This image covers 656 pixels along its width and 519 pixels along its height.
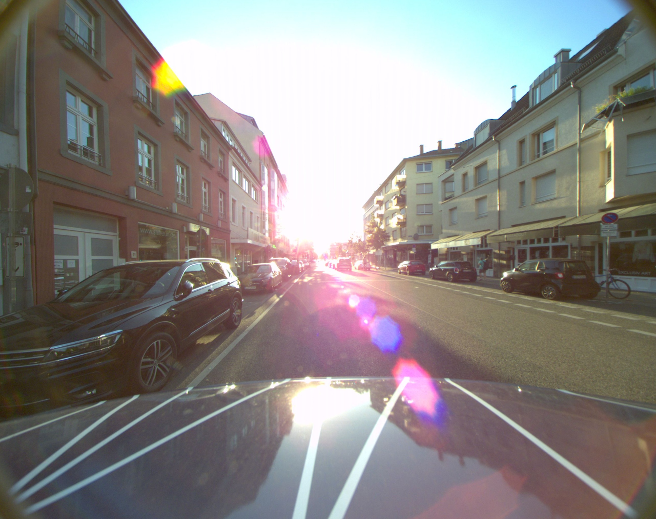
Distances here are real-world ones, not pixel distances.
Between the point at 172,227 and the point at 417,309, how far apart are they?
10828 millimetres

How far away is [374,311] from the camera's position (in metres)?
7.18

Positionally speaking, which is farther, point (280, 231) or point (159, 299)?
point (280, 231)

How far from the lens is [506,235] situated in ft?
48.4

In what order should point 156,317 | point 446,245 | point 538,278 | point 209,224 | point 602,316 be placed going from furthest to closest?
1. point 446,245
2. point 209,224
3. point 538,278
4. point 602,316
5. point 156,317

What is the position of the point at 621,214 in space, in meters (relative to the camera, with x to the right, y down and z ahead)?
(12.49, -2.03, 9.85)

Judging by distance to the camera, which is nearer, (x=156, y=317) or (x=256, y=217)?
(x=156, y=317)

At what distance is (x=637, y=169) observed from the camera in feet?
30.8

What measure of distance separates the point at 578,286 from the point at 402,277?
12.3 meters

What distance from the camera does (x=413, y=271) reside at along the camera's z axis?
21546 millimetres

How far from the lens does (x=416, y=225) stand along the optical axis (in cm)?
3406

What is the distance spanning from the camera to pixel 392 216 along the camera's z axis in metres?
41.4

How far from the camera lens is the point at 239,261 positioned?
1985 cm

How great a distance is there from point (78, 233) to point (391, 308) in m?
9.50

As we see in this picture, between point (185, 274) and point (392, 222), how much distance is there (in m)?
40.3

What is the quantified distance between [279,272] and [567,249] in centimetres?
1649

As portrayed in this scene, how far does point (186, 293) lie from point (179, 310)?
3.21 feet

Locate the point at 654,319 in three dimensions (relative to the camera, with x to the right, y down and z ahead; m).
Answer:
(8.89, 1.58, 6.30)

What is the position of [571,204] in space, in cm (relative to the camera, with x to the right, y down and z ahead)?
(1276, -303, 1215)

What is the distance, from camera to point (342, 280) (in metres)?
16.7

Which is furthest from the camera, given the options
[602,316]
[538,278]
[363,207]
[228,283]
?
[363,207]

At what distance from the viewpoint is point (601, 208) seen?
1085 centimetres
